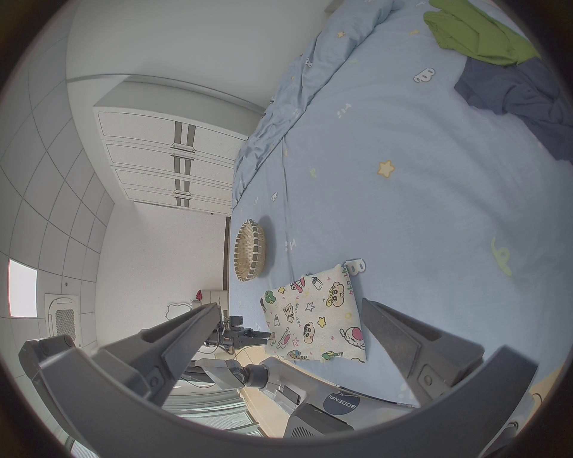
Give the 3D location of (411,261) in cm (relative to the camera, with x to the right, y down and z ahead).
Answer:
(19.1, 4.8, 19.3)

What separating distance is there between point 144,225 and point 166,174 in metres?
1.963

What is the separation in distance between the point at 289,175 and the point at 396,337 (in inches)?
22.30

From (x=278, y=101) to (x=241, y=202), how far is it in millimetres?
728

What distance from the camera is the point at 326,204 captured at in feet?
1.240

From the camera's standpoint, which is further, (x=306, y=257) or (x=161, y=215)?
(x=161, y=215)

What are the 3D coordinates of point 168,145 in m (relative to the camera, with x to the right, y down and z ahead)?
(-1.104, -0.784, 1.116)

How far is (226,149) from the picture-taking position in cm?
130.1

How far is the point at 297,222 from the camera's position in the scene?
18.68 inches

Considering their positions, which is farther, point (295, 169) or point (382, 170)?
point (295, 169)

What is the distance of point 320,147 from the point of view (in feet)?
1.379

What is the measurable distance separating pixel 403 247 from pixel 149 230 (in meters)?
3.785

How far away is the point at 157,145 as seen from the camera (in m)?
1.079

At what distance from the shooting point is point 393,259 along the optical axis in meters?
0.220

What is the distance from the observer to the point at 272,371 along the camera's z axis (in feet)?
1.324

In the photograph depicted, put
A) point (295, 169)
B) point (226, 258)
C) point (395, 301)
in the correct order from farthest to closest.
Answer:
point (226, 258) → point (295, 169) → point (395, 301)

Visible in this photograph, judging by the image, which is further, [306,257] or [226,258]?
[226,258]

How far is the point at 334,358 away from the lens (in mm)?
271

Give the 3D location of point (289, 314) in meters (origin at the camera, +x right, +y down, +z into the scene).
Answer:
(0.007, 0.221, 0.374)

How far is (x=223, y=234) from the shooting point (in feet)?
10.811

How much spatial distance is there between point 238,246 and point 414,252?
2.390 ft

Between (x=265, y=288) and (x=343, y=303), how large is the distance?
396mm

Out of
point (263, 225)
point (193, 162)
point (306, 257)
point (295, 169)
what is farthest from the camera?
point (193, 162)
